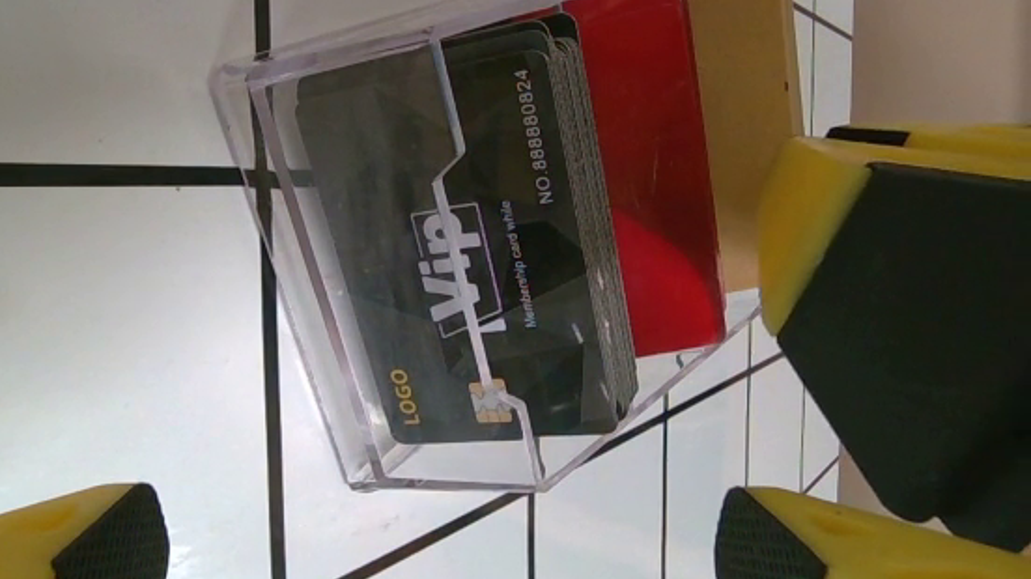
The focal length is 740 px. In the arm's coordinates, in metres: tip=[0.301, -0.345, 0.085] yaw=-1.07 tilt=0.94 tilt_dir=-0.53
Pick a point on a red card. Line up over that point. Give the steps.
Red card: pixel (634, 27)
Going straight down, the gripper lands at: (144, 418)
Error right in the picture: about 0.076 m
Error up in the picture: about 0.079 m
Picture right, in the arm's axes = (cos(yaw), sin(yaw)) = (cos(-1.07), sin(-1.07)) = (0.480, -0.877)
Picture up, in the arm's axes = (-sin(yaw), cos(yaw)) = (0.877, 0.480)
Move = error right * picture right + error up * picture up = 0.076 * (0.480, -0.877) + 0.079 * (0.877, 0.480) = (0.106, -0.029) m
Goal = tip + move = (0.301, -0.345) + (0.106, -0.029) = (0.407, -0.374) m
Length of the move = sqrt(0.106^2 + (-0.029)^2) = 0.110 m
Lined up already (within 0.02 m)? 0.110 >= 0.02, so no
